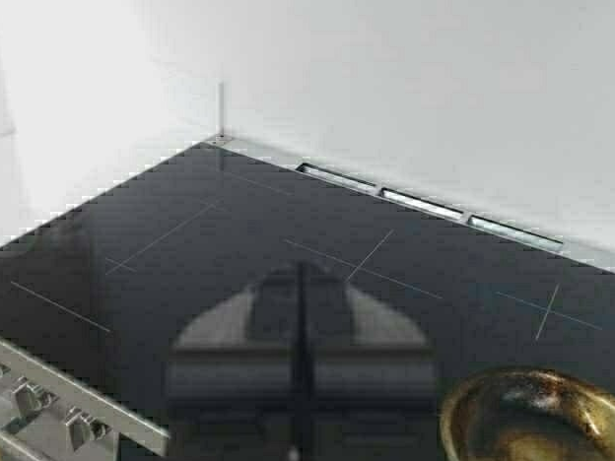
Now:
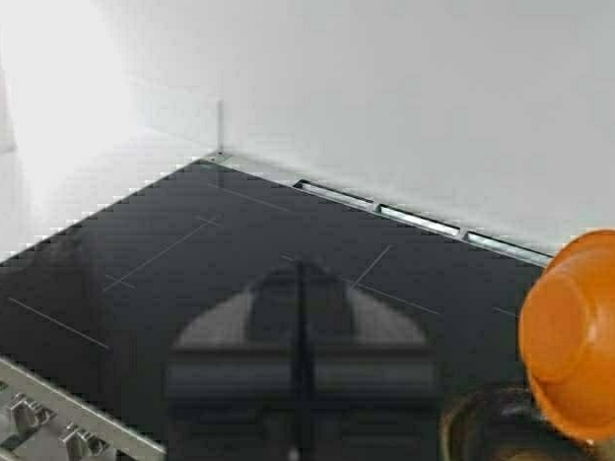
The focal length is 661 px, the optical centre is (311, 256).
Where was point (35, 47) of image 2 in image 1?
[34, 30]
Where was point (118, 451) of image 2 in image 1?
[120, 435]
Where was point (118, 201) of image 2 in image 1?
[118, 185]
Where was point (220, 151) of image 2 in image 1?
[221, 134]
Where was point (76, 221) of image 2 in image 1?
[76, 205]
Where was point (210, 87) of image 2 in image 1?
[211, 70]
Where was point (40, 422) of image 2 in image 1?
[43, 405]
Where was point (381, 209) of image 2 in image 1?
[385, 193]
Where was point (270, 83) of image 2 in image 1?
[271, 66]
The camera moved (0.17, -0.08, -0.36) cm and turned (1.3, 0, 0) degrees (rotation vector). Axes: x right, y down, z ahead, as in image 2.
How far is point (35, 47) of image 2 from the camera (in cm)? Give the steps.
Match in image 1: (34, 30)
Lens distortion: small
With the camera's turn undone = (34, 30) rotated by (-1.3, 0, 0) degrees = (36, 47)
Shift in x = 36 − 35 = 1 px, too small to triangulate
Depth ≈ 117.8 cm
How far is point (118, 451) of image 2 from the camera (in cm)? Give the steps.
Match in image 1: (120, 435)
Lens distortion: small
With the camera's turn undone = (120, 435) rotated by (-1.3, 0, 0) degrees = (119, 451)
Shift in x = 119 − 118 = 1 px, too small to triangulate
Depth ≈ 65.7 cm
